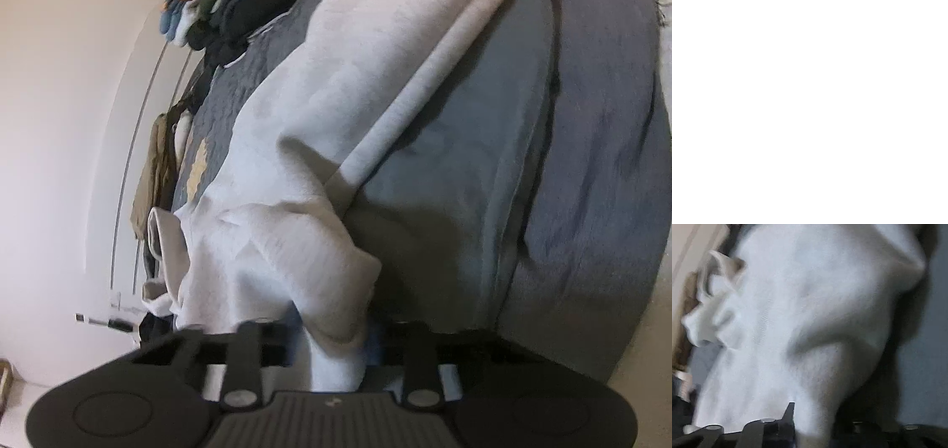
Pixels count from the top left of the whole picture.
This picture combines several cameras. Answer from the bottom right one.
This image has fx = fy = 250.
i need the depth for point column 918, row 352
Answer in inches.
5.2 inches.

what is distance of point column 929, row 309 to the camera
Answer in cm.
13.3 centimetres.

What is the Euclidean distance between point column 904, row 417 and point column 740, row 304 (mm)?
311 millimetres.

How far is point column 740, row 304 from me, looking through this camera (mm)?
376 millimetres.

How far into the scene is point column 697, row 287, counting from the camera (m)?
1.442 metres.

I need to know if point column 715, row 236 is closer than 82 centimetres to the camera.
No.

